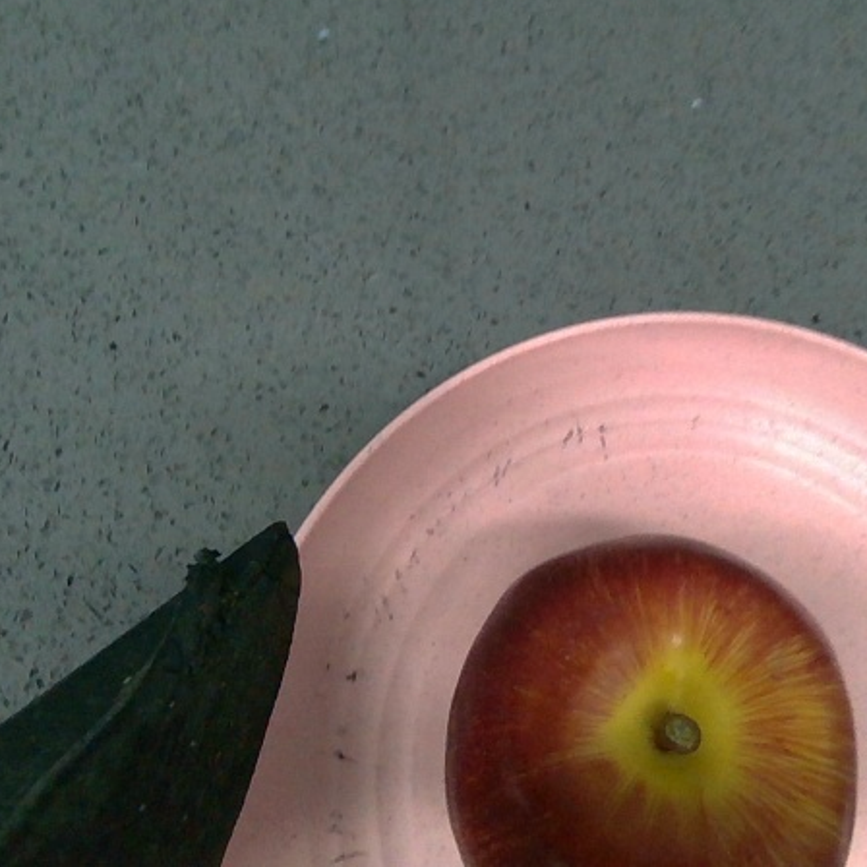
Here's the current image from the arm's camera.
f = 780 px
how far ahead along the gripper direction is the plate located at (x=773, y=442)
around 10 cm
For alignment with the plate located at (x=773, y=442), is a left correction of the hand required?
no
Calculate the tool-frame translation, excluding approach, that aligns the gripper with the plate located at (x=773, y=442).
right: 5 cm, down: 5 cm
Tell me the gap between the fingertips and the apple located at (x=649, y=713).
around 4 cm
